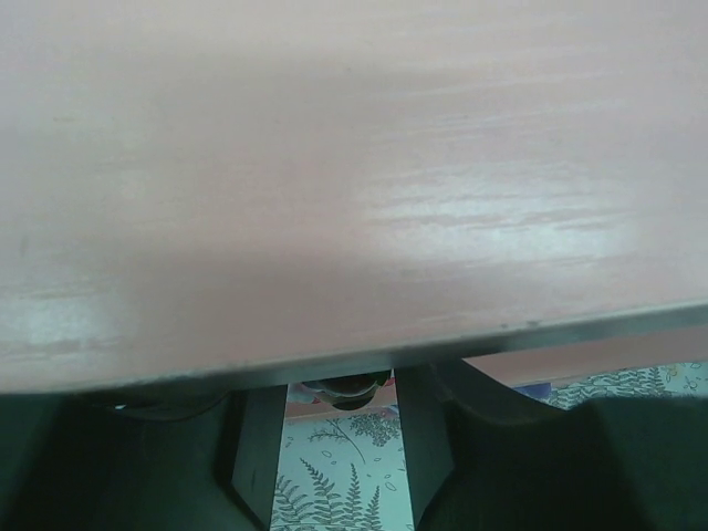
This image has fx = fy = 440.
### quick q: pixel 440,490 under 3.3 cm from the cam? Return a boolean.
False

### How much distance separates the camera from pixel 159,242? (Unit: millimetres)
Approximately 71 mm.

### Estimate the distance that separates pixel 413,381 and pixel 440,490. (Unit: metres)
Approximately 0.031 m.

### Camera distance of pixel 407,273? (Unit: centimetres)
Approximately 6.9 cm.

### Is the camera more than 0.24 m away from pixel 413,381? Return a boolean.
False

